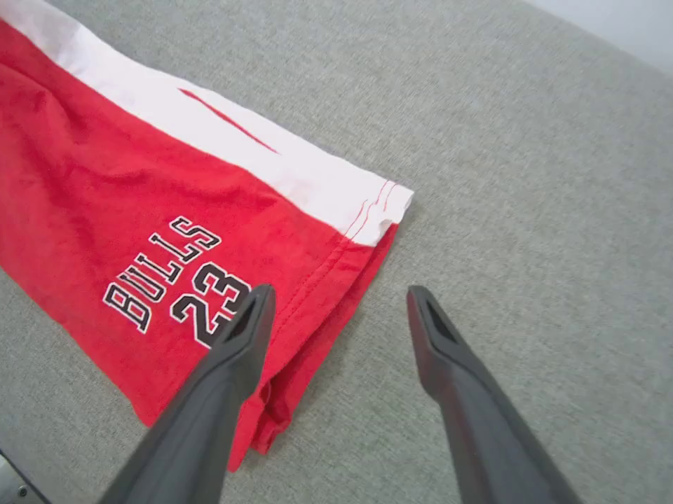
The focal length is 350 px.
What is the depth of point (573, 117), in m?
0.230
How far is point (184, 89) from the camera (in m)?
0.215
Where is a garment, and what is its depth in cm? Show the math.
Pixel: (104, 182)
Endpoints: (45, 311), (168, 74)
Size in the image = sqrt((168 - 45)**2 + (311 - 74)**2) = 267 px
Physical size ~ 15.7 cm
Distance = focal length * physical size / size in the image = 350 * 15.7 / 267 = 20.6 cm
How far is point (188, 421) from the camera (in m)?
0.063
